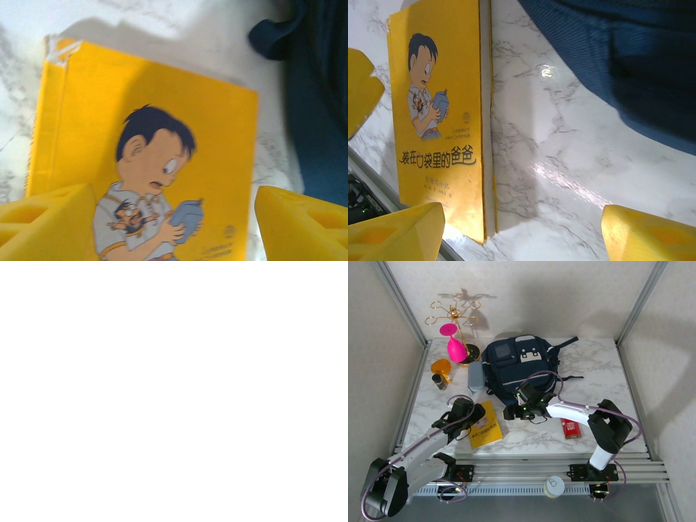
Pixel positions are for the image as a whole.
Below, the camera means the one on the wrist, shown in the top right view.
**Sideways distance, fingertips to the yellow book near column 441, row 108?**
0.074 m left.

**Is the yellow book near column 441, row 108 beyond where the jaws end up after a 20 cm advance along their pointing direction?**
No.

